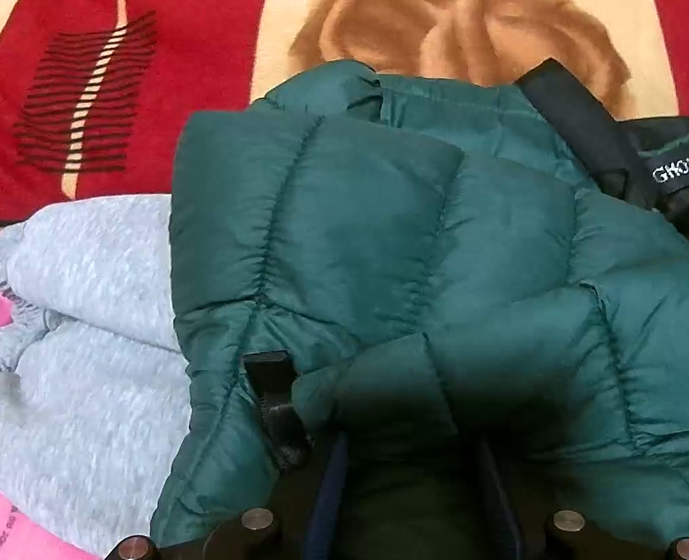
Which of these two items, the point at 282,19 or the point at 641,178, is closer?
the point at 641,178

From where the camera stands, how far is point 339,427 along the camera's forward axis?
10.4 cm

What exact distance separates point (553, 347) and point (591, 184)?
0.364 ft

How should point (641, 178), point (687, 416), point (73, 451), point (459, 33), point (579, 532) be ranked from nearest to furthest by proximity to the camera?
1. point (579, 532)
2. point (687, 416)
3. point (73, 451)
4. point (641, 178)
5. point (459, 33)

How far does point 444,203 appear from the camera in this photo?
0.432 ft

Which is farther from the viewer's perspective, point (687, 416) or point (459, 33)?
point (459, 33)

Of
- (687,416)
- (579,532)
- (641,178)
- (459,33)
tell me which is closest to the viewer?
(579,532)

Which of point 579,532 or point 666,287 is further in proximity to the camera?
point 666,287

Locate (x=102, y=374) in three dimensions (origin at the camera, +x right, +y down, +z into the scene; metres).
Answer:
(-0.113, 0.038, 0.167)

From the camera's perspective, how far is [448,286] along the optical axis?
0.121 metres

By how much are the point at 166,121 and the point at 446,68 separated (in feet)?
0.585

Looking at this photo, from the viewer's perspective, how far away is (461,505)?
0.294 feet

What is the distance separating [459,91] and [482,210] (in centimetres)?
10.0

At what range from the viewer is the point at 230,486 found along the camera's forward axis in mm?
100

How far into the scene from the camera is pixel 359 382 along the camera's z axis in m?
0.104

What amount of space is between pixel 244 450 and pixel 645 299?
0.397 feet

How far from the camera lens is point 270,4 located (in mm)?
241

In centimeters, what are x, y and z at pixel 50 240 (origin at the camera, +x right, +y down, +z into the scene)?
(-17.0, -3.0, 19.9)

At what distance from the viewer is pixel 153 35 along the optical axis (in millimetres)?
256

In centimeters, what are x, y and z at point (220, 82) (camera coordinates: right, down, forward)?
(-8.4, -13.1, 24.7)

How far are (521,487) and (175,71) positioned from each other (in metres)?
0.305

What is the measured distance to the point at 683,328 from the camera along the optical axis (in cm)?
9.2

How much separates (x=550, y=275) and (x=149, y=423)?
0.515 ft
